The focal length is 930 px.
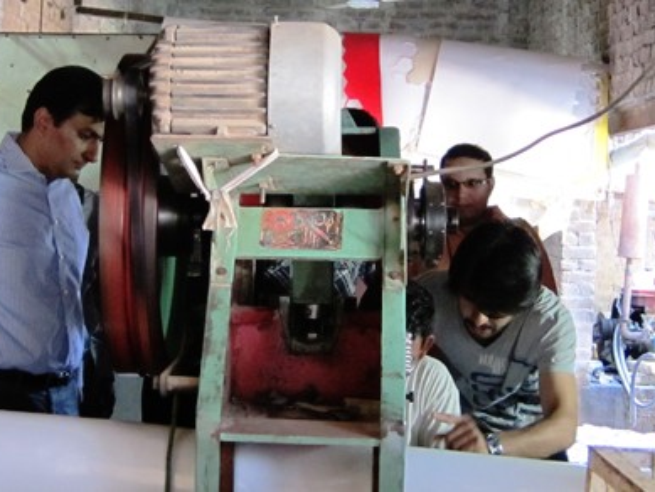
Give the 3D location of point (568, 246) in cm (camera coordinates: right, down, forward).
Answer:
(166, 1, 642)

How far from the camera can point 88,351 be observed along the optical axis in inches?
102

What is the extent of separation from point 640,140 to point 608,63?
612 millimetres

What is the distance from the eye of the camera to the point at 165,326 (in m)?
1.67

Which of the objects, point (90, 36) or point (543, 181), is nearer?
point (90, 36)

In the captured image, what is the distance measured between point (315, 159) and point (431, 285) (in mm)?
1214

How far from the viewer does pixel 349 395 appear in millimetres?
1558

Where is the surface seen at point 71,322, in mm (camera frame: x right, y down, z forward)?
(-641, 192, 2340)

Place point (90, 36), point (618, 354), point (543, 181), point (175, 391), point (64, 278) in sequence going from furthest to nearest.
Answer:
point (618, 354) → point (543, 181) → point (90, 36) → point (64, 278) → point (175, 391)

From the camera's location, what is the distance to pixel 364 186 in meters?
1.47

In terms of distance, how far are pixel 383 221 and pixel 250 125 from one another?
0.82ft

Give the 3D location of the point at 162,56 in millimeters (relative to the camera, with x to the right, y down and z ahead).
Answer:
(-239, -274, 1353)

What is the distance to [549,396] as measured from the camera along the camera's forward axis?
226cm

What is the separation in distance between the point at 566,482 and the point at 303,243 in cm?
60

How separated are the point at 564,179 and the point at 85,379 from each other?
10.9 feet

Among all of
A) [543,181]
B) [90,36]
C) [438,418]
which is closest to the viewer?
[438,418]

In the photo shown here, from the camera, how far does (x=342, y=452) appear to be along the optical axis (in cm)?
131

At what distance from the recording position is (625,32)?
17.6 feet

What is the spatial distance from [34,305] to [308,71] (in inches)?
46.5

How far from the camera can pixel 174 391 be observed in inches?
57.3

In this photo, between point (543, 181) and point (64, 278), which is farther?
point (543, 181)

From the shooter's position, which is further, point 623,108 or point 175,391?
point 623,108

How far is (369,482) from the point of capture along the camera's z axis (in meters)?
1.29
